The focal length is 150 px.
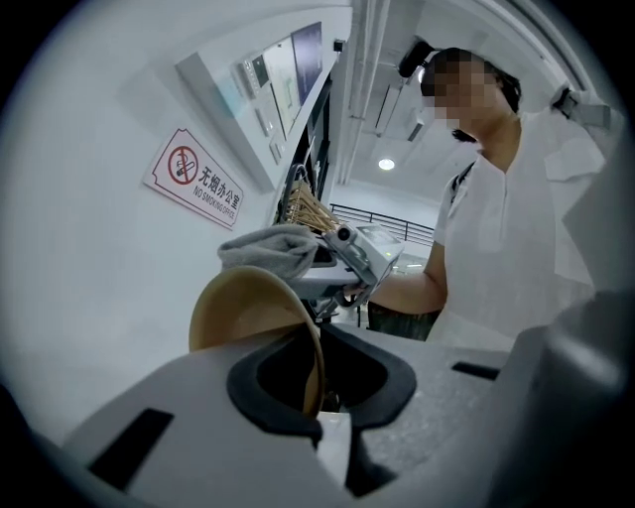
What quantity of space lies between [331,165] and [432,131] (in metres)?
2.931

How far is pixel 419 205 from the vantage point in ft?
16.025

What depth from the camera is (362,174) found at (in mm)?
4962

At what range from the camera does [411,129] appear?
2.801 metres

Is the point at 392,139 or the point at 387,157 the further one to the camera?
the point at 387,157

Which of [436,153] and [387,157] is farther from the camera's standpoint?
[387,157]

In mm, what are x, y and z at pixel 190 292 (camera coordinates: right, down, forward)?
(-262, 83, 255)

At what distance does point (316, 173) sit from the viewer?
227.3 centimetres

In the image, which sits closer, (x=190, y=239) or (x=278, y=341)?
(x=278, y=341)

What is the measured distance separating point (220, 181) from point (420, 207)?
20.835ft

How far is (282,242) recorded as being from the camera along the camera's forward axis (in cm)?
10.6

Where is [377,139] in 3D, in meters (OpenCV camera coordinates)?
(1.726, -3.209, 3.479)

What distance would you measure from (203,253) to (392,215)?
18.463ft

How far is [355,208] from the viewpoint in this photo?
5001 millimetres

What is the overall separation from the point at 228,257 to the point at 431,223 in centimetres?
647.7

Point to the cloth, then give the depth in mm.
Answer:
(269, 248), 104 mm

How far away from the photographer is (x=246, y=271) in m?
0.109

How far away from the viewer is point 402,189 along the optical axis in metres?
4.891
